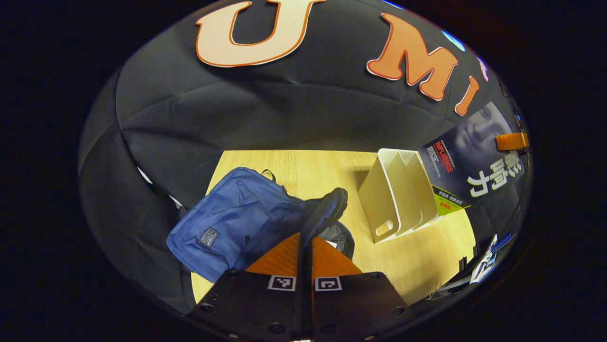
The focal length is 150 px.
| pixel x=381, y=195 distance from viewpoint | 36 centimeters |
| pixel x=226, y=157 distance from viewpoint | 55 centimeters |
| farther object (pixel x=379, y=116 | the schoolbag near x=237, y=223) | pixel x=379, y=116 |
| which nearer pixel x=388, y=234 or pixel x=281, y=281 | pixel x=281, y=281 |
